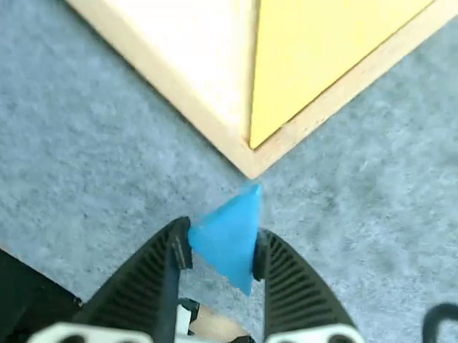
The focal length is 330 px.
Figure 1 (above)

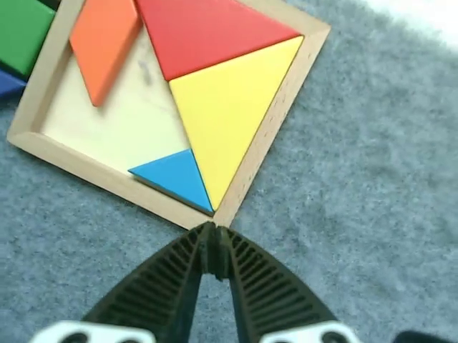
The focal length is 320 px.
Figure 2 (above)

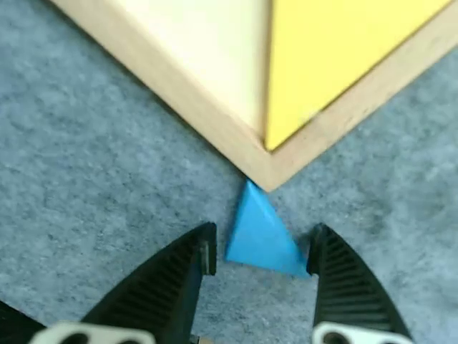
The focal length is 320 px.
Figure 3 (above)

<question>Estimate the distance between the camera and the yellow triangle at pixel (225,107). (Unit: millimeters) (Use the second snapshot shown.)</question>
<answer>Looking through the camera, the yellow triangle at pixel (225,107) is about 152 millimetres away.</answer>
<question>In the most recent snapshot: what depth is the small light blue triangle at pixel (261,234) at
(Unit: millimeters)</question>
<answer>The small light blue triangle at pixel (261,234) has a depth from the camera of 112 millimetres.</answer>
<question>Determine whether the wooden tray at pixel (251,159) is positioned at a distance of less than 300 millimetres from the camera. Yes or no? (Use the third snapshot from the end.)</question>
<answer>Yes</answer>
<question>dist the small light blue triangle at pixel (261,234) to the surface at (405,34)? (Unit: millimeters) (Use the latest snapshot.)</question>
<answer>distance from the small light blue triangle at pixel (261,234) to the surface at (405,34) is roughly 72 millimetres</answer>
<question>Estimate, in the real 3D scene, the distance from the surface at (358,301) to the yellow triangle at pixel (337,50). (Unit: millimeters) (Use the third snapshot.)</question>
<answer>The distance from the surface at (358,301) to the yellow triangle at pixel (337,50) is 64 millimetres.</answer>
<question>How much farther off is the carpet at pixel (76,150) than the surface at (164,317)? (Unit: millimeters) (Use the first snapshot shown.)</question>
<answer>Subtracting the depth of the surface at (164,317) from that of the carpet at pixel (76,150) gives 67 millimetres.</answer>
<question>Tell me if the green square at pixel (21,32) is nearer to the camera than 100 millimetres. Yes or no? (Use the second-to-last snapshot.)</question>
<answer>No</answer>
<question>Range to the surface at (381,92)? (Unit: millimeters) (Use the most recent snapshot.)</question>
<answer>The camera sees the surface at (381,92) at a depth of 85 millimetres.</answer>
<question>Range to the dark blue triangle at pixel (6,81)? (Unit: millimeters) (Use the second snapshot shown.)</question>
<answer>Measured from the camera, the dark blue triangle at pixel (6,81) is 152 millimetres away.</answer>
